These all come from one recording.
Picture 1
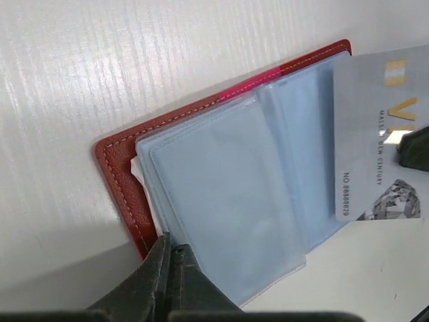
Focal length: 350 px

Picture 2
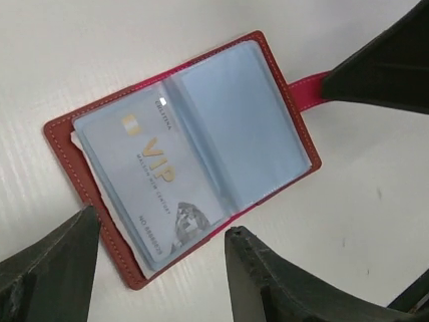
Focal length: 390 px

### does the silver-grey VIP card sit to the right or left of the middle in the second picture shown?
Left.

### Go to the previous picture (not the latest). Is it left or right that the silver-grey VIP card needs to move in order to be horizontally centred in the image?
Left.

